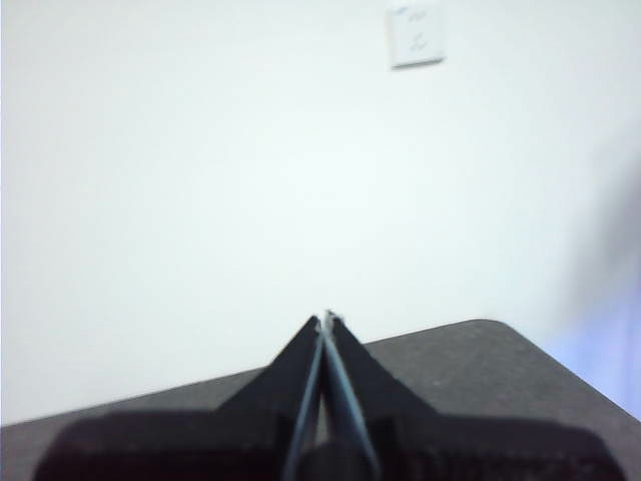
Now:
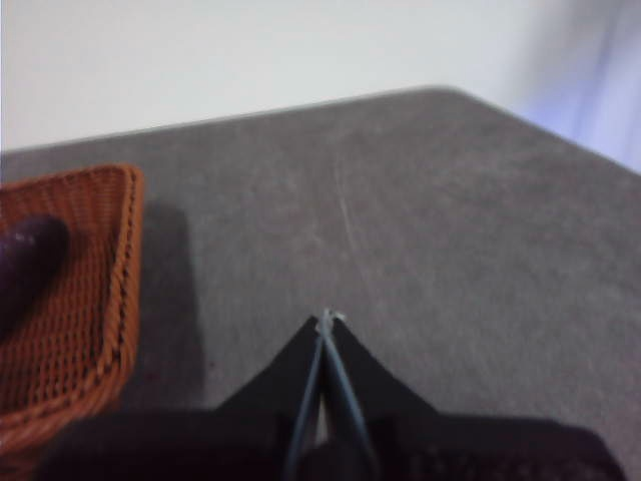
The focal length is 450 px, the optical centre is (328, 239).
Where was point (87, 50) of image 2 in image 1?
[193, 320]
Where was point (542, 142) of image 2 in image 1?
[599, 411]
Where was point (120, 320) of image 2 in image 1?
out of view
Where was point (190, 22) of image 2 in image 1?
[275, 293]
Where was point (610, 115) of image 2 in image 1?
out of view
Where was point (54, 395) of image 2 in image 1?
out of view
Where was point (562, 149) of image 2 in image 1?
[619, 422]
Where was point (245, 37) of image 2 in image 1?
[319, 299]
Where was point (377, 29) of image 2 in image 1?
[430, 283]
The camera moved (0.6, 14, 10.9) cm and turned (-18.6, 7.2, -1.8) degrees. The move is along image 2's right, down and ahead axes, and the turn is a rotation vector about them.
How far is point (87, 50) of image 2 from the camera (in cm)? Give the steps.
In image 1: (193, 320)
Lens distortion: small
With the camera's turn undone = (193, 320) rotated by (18.6, -7.2, 1.8) degrees = (129, 167)
Parallax in y = 167 - 50 = 117 px
Pixels from centre = 167 - 239 = -72 px
Depth = (focal length * move down - pixels from centre * move ahead) / parallax = (450 * 14 - (-72) * 10.9) / 117 = (6300 - (-784.8)) / 117 = 7084.8 / 117 = 60.6 cm
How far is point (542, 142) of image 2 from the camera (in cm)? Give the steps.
In image 1: (599, 411)
Lens distortion: small
With the camera's turn undone = (599, 411) rotated by (18.6, -7.2, 1.8) degrees = (510, 258)
Parallax in y = 258 - 142 = 116 px
Pixels from centre = 258 - 239 = 19 px
Depth = (focal length * move down - pixels from centre * move ahead) / parallax = (450 * 14 - 19 * 10.9) / 116 = (6300 - 207.1) / 116 = 6092.9 / 116 = 52.5 cm
